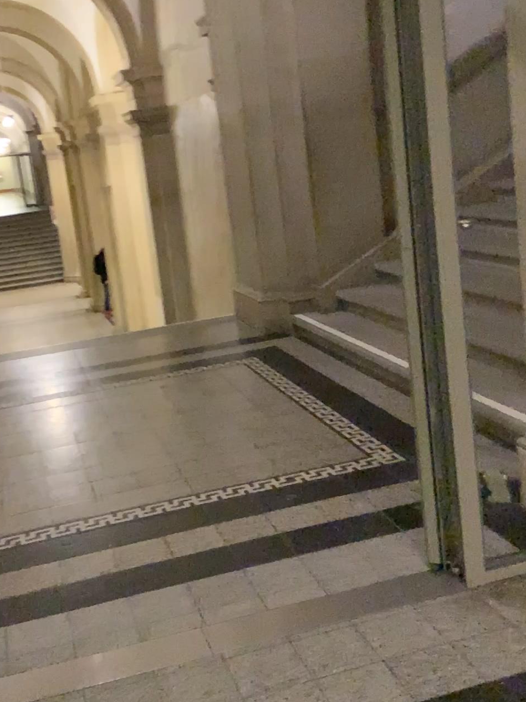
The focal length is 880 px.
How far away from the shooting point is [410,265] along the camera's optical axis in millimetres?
2712

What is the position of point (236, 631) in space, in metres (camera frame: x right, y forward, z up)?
(-0.08, 2.70, -0.84)

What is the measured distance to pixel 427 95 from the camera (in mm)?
2583

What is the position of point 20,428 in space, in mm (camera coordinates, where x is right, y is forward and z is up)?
(-1341, 4848, -426)

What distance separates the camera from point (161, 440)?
4.46m

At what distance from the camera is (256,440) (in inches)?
171

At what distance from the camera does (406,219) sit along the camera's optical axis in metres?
2.72

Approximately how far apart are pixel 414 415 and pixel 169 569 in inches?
40.1

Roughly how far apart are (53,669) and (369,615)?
37.1 inches

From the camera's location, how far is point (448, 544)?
2914 mm

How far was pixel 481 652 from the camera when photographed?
2475 mm

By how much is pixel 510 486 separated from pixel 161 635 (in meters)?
1.43

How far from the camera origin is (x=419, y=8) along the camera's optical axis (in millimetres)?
2453

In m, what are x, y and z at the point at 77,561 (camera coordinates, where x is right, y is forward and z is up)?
(-0.67, 3.24, -0.76)

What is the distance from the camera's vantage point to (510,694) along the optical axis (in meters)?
2.29

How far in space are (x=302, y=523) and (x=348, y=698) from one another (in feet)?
3.57
